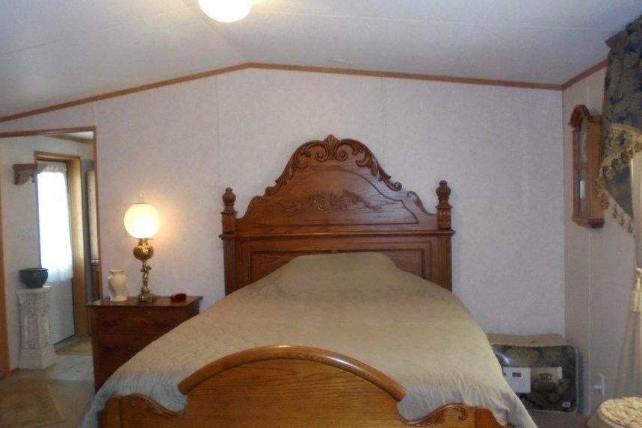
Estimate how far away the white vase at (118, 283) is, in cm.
434.7
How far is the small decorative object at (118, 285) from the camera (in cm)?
434.7
